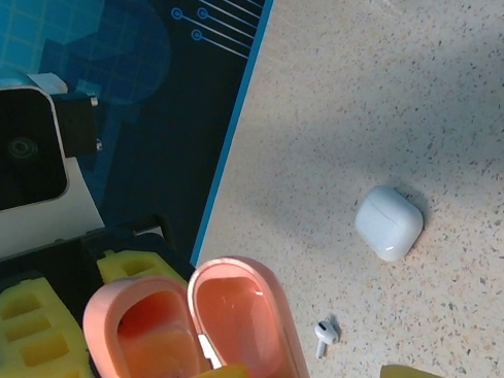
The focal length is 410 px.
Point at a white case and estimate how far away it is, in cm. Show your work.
Position in the image: (389, 222)
Edge pixels: (368, 245), (407, 199)
Apparent span = sqrt((407 - 368)^2 + (245 - 199)^2) = 60 px
Real span ≈ 4.4 cm
Distance = focal length * real span / apparent span = 410 * 4.4 / 60 = 30.1 cm
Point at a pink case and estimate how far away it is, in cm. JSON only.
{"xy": [249, 333], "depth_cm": 9.8}
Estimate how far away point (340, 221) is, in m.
0.371
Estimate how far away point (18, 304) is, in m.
0.122
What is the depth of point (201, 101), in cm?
72.3
